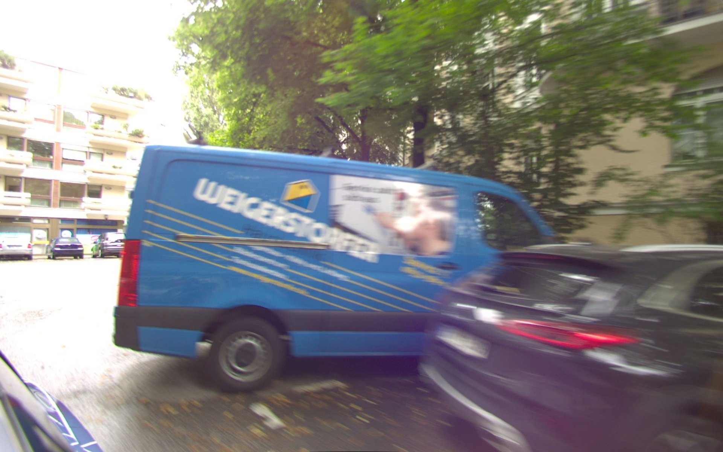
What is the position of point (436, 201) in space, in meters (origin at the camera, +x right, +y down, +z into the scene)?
(0.86, -0.24, 4.02)

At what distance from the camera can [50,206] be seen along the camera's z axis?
2936 cm

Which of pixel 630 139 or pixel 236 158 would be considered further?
pixel 630 139

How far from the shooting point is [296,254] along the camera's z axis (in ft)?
11.7

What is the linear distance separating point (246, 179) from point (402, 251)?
1.69 metres

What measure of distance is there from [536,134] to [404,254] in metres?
4.82

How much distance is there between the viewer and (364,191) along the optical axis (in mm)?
3829

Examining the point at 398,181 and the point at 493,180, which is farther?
the point at 493,180

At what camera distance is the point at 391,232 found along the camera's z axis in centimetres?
382

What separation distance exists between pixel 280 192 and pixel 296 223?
0.34 meters

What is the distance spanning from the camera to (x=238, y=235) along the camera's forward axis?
3.49 m

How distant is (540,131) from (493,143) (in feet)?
6.03

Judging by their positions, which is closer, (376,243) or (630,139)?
(376,243)

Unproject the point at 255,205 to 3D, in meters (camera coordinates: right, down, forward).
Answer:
(-0.95, -0.18, 3.57)

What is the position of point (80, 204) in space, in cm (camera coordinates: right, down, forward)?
(-2143, -151, 2920)

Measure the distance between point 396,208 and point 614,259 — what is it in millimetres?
2089

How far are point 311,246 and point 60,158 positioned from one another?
33168 millimetres

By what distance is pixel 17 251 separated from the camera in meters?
21.9

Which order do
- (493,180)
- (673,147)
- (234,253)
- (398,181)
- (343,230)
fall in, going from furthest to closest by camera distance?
1. (673,147)
2. (493,180)
3. (398,181)
4. (343,230)
5. (234,253)

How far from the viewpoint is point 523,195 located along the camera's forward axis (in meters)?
4.28

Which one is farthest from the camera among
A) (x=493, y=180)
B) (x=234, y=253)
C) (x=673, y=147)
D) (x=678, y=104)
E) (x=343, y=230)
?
(x=673, y=147)

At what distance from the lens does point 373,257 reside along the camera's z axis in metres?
3.75

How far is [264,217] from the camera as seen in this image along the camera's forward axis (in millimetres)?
3578
